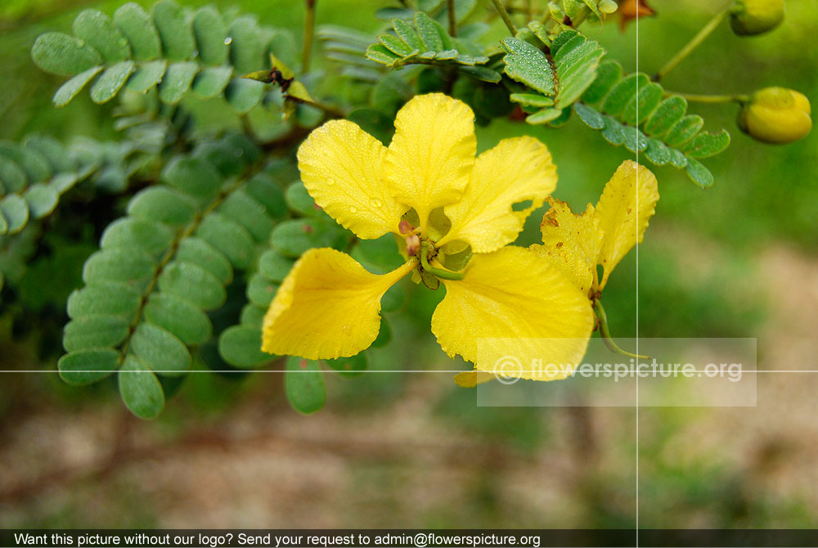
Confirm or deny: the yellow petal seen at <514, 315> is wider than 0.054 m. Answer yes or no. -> No
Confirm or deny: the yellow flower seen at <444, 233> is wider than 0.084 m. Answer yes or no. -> No
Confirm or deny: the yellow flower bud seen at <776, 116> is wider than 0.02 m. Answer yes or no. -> No
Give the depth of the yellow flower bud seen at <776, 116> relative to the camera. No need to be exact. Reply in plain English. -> The yellow flower bud seen at <776, 116> is at a depth of 0.15 m.
